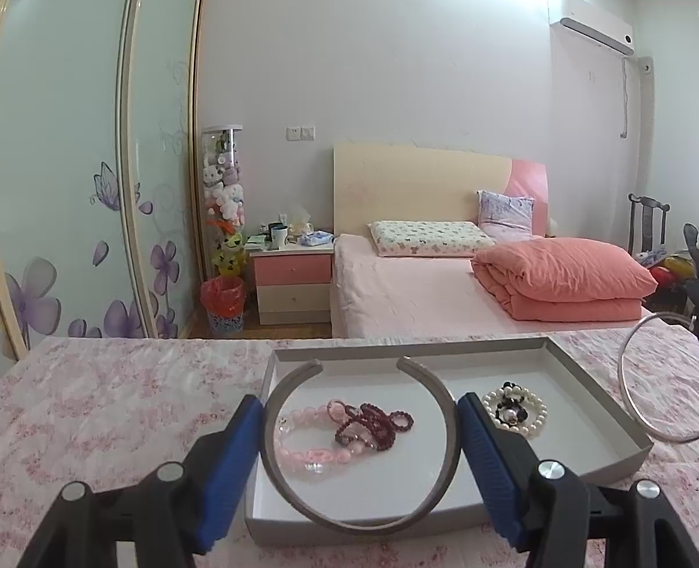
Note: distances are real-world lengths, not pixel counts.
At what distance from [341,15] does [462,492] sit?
2488 mm

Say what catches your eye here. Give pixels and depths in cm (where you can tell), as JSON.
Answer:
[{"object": "pearl bracelet", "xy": [515, 407]}, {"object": "grey tray", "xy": [585, 378], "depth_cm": 31.1}, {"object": "pink floral spread", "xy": [72, 428], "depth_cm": 26.5}, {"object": "dark red bead bracelet", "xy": [372, 425]}, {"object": "nightstand", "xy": [293, 288], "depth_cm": 202.9}, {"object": "pink bead bracelet", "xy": [305, 448]}]

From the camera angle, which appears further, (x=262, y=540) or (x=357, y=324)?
(x=357, y=324)

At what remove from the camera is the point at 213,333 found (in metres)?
1.978

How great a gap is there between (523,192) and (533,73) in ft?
3.066

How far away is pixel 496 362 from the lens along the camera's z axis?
38.2cm

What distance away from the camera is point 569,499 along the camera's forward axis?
5.6cm

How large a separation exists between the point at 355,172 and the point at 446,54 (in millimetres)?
1044

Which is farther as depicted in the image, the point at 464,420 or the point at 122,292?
the point at 122,292

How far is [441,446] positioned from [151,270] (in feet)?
5.403

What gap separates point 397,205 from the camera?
7.230 feet

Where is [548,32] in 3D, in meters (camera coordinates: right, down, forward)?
(1.454, -1.937, 1.894)

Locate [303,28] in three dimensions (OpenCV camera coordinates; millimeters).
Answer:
(-302, -1636, 1849)

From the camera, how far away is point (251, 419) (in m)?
0.104

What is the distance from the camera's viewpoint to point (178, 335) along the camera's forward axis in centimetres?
183.4

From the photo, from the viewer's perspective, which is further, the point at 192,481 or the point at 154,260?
the point at 154,260

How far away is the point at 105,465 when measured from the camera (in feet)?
0.758

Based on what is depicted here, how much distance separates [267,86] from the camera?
77.35 inches
